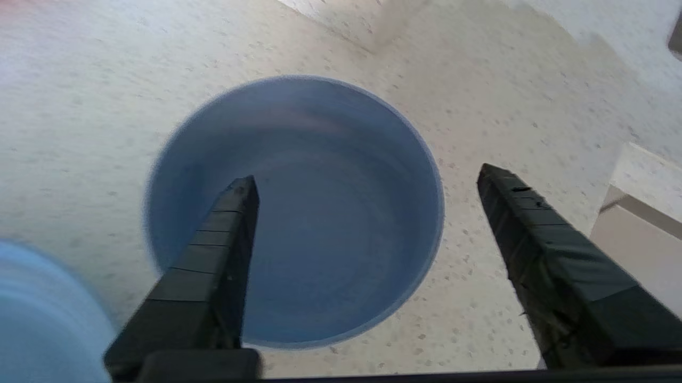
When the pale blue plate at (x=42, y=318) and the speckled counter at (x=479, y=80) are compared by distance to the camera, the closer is the pale blue plate.
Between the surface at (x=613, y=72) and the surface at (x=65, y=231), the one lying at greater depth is the surface at (x=613, y=72).
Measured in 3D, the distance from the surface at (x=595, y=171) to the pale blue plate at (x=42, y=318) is 32.1 cm.
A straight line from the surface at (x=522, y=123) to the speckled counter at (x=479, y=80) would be 4.5 cm long.
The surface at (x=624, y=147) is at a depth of 24.1 cm.
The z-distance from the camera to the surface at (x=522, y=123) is 24.0 cm.
